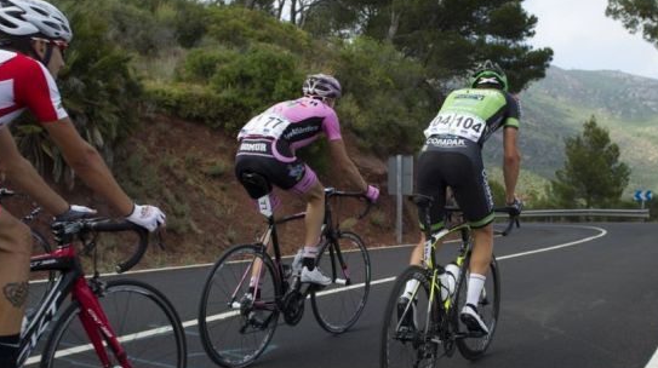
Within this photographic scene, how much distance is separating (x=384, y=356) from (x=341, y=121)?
14834mm

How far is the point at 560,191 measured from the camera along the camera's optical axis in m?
50.0

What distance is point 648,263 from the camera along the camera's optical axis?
10.7 m

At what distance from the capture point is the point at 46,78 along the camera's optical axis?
9.46 feet

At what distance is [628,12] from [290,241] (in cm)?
2166

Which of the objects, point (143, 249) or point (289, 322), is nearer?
point (143, 249)

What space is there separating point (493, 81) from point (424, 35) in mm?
25077

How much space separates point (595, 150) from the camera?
50.7m

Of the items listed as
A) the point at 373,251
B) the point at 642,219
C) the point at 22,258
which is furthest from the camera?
the point at 642,219

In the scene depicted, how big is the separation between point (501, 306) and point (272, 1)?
30.0 metres

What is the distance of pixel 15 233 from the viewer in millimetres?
2811

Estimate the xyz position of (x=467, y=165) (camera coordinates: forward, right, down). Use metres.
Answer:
(4.32, 0.92, -0.12)

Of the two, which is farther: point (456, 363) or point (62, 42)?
point (456, 363)

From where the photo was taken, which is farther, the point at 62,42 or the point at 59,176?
the point at 59,176

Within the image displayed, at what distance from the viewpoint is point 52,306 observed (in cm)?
304

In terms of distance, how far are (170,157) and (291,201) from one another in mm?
3069

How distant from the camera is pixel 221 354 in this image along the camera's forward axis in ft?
15.6

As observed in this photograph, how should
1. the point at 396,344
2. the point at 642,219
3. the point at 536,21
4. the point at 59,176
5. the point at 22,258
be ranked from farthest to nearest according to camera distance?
1. the point at 642,219
2. the point at 536,21
3. the point at 59,176
4. the point at 396,344
5. the point at 22,258

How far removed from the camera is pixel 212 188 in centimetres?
1364

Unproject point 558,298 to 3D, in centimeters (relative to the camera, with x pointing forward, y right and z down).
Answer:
(737, 261, 131)

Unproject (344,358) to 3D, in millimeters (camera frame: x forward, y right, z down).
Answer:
(4978, 122, 1315)

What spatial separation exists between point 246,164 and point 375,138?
14.3 m

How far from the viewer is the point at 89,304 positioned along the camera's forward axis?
10.4ft
